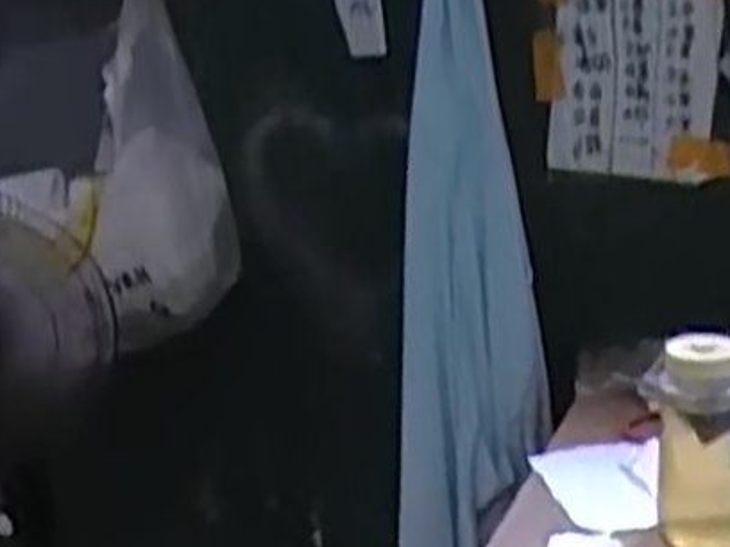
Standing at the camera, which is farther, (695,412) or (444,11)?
(444,11)

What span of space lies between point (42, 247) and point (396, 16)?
2.087 ft

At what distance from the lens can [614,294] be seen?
66.53 inches

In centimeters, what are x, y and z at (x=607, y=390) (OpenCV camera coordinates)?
(30.0, 14.5, 150.1)

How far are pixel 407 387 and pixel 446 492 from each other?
16.9 centimetres

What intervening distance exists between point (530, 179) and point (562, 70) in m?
0.187

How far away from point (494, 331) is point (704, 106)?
0.430 meters

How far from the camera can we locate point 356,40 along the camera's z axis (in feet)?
6.081

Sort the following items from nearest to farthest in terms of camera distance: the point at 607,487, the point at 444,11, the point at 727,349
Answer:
the point at 727,349 < the point at 607,487 < the point at 444,11

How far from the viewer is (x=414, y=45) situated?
68.44 inches

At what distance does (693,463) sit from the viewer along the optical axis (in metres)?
1.104

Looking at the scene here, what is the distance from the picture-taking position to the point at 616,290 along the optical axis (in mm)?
1688

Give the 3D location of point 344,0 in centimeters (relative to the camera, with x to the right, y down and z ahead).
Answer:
(-2.8, -39.4, 181.1)

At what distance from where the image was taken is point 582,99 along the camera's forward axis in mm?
1615

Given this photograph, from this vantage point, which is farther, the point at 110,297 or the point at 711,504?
the point at 110,297

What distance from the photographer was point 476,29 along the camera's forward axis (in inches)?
69.31

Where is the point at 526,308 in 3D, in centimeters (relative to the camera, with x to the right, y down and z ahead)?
(23.2, 5.0, 175.0)

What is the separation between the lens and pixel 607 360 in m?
1.575

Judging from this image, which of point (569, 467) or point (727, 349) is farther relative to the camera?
point (569, 467)

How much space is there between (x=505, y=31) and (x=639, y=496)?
0.781 m

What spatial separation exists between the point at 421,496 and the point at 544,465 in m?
0.549

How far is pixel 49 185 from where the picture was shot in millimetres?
1788

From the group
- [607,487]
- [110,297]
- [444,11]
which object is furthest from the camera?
[444,11]
